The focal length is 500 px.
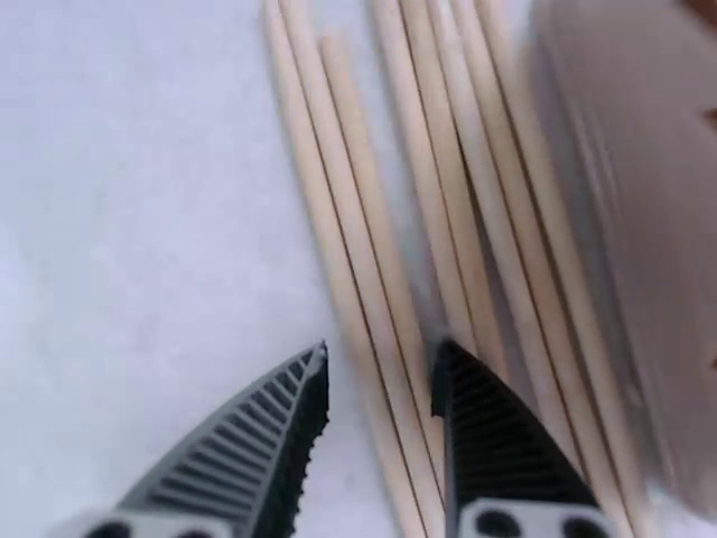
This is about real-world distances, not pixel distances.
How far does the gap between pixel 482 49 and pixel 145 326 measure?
0.108m

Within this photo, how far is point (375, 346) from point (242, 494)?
5.4 centimetres

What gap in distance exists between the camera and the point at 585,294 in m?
0.118

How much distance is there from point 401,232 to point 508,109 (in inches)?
1.47

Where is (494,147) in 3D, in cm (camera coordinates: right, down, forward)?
(3.1, -2.8, 11.7)

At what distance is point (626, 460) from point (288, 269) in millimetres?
94

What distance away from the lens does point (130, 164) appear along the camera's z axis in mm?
128

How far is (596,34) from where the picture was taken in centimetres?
9.4

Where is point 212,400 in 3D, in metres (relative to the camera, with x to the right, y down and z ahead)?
(-0.039, 0.035, 0.135)

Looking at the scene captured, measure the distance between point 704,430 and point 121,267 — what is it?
0.139 metres

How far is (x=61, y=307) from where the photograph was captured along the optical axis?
135 millimetres

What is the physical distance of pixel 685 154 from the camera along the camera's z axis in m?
0.078

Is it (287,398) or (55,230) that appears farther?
(55,230)

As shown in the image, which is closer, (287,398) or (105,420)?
(287,398)

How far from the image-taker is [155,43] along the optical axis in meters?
0.123

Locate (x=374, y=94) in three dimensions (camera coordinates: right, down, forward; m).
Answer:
(0.004, -0.041, 0.120)

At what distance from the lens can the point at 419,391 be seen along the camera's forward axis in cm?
12.8

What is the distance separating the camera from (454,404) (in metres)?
0.102

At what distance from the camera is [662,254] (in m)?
0.095

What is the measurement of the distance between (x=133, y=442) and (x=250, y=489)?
0.072 m
